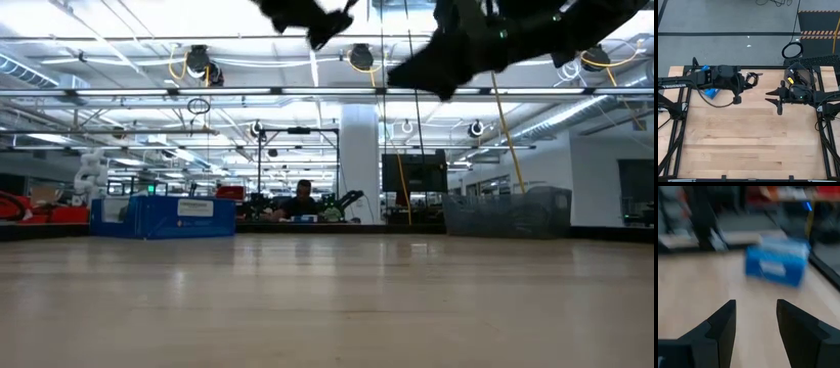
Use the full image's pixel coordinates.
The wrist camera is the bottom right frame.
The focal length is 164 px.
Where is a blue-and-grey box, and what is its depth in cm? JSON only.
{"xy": [777, 262], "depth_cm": 43.1}
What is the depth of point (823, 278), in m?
0.480
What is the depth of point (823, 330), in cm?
6.3
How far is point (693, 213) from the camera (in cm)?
52.0
